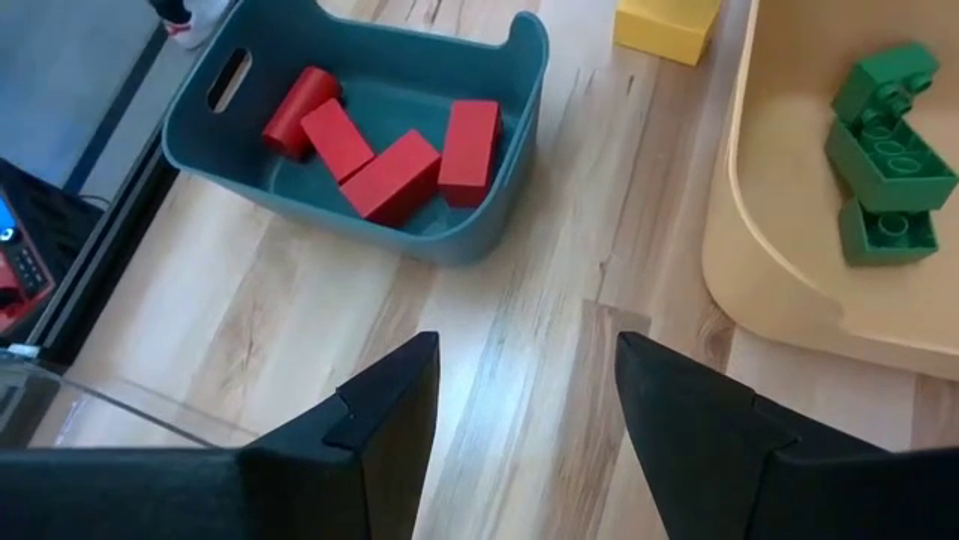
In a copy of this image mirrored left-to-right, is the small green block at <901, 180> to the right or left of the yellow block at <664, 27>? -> Left.
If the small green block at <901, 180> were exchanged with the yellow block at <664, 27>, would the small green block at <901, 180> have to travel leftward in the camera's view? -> Yes.
